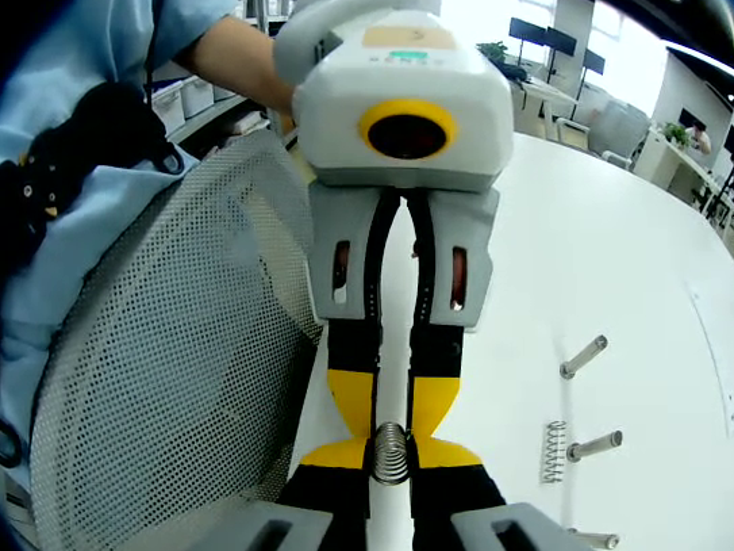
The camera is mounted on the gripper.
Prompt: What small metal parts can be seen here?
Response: There are two coiled springs and three silver metal pins.

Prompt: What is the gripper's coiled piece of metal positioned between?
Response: The gripper's two yellow and black fingers

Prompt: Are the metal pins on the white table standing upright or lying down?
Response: Lying down

Prompt: The held spring @ <387, 451> to the pins @ <596, 446>, how far? Answer in a sentence.
Response: The actual distance between the held spring @ <387, 451> and the pins @ <596, 446> is close to 0.17 meters.

